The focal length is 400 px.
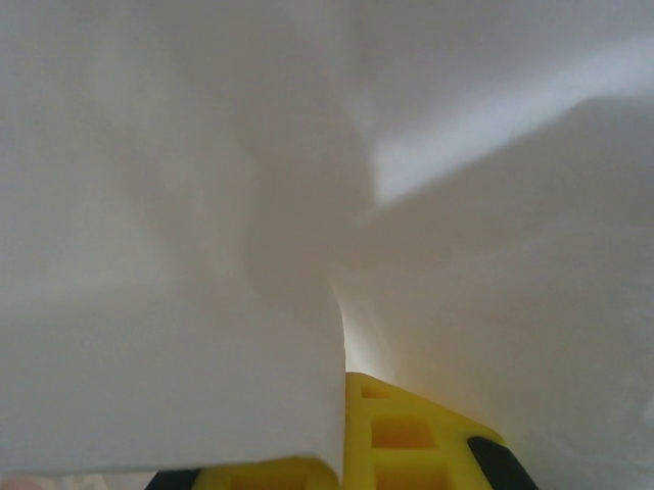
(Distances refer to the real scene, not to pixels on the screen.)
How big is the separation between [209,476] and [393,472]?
0.026 metres

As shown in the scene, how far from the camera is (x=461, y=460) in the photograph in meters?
0.056

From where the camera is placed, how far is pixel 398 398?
76 millimetres

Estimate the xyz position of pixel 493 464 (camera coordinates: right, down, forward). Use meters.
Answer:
(0.022, 0.031, 0.055)

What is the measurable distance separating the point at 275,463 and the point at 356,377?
1.26 inches

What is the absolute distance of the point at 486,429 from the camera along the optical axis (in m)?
0.064

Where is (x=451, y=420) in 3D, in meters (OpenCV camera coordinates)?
(0.020, 0.030, 0.068)

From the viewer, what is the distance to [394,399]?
0.247 ft

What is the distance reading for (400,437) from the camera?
0.071m

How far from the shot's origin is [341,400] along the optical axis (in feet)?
0.247

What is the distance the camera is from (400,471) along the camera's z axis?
5.8 cm

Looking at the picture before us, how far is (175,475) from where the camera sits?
54 mm

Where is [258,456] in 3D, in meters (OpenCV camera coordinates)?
(-0.011, 0.031, 0.058)

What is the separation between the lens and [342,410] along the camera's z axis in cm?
7.1
